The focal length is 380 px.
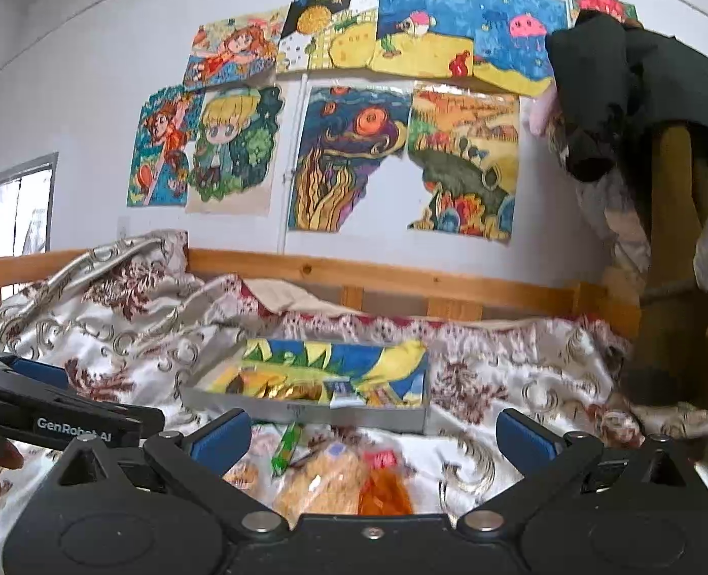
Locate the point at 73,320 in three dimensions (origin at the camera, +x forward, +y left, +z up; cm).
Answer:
(52.5, 48.8, -4.4)

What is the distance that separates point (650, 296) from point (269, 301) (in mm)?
681

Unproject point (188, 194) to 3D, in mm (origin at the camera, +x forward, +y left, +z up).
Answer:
(954, 454, 260)

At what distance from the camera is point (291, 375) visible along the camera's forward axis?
62.9 centimetres

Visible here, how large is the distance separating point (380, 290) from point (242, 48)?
2.583 ft

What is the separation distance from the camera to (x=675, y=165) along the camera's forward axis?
318 mm

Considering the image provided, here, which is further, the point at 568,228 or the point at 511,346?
the point at 568,228

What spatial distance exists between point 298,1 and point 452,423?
110.0cm

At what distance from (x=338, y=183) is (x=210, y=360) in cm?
49.4

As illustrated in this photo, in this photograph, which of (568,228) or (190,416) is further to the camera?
(568,228)

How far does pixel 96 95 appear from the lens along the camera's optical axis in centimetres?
101.2

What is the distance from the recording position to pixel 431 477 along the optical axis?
0.33 m

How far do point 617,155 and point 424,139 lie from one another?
47.4cm

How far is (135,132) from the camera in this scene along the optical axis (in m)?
0.98

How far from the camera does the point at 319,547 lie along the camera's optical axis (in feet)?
0.16

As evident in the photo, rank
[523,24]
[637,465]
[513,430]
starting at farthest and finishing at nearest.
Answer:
[523,24] > [513,430] > [637,465]

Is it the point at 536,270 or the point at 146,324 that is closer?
the point at 146,324

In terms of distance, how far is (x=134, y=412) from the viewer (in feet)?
0.57

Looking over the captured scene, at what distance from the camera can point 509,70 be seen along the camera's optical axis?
0.76 metres

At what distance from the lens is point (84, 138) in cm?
103.1

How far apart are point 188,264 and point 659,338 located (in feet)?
3.06

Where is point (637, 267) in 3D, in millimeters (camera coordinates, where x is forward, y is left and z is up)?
(477, -445, 43)

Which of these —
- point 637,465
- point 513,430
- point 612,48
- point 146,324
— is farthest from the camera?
point 146,324
